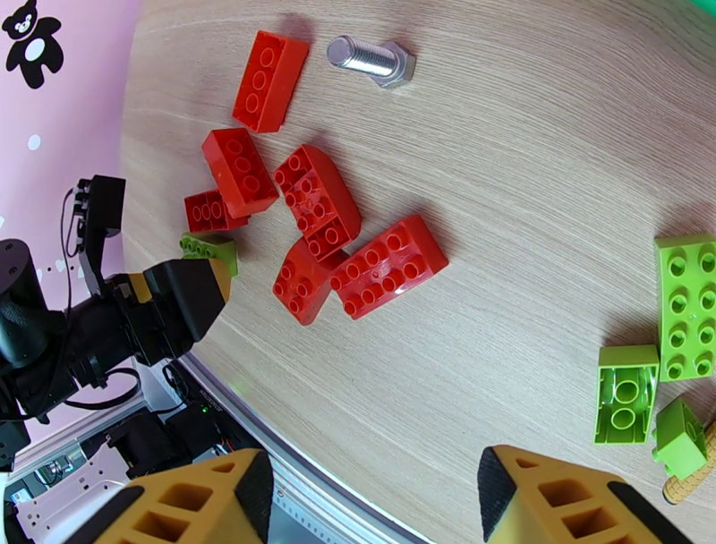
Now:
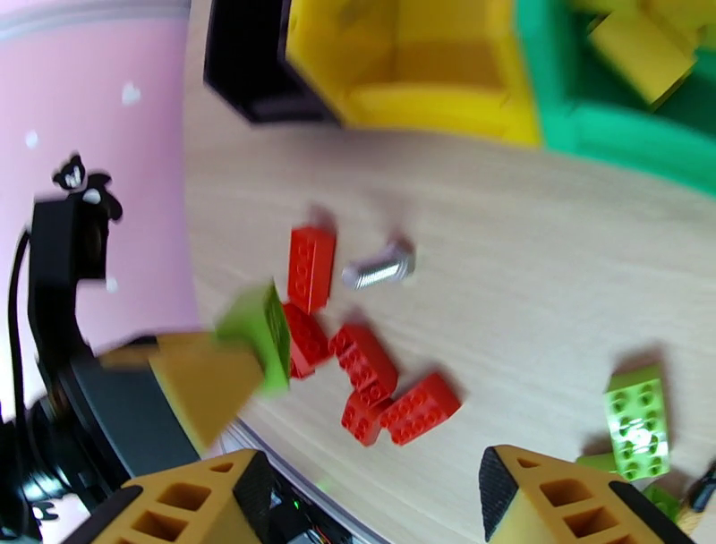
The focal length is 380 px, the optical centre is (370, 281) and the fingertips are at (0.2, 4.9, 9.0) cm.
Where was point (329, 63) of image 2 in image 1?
out of view
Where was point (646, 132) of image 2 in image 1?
out of view
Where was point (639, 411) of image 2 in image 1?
[698, 280]
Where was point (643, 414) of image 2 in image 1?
[702, 285]
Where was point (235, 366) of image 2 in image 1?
out of view
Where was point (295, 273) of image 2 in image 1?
[249, 86]
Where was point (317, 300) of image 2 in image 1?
[269, 122]
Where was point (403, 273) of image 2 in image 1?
[398, 77]
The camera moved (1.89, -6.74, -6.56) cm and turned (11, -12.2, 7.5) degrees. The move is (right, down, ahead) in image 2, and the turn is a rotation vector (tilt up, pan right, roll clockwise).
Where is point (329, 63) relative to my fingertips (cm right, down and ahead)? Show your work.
In image 1: out of view, so can't triangulate
Depth by eye ≈ 17.8 cm
Right of the camera ≈ -2.2 cm
Down from the camera ≈ -11.8 cm
From the fingertips = (right, down, depth) − fingertips = (-2.2, -11.8, 17.8) − (0.2, 4.9, 9.0) = (-2.4, -16.7, 8.8) cm
Between the fingers? no
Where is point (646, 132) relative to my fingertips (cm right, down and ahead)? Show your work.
In image 1: out of view, so can't triangulate
Depth by eye ≈ 9.9 cm
Right of the camera ≈ 10.1 cm
Down from the camera ≈ -5.4 cm
From the fingertips = (right, down, depth) − fingertips = (10.1, -5.4, 9.9) − (0.2, 4.9, 9.0) = (9.9, -10.3, 0.9) cm
Between the fingers? no
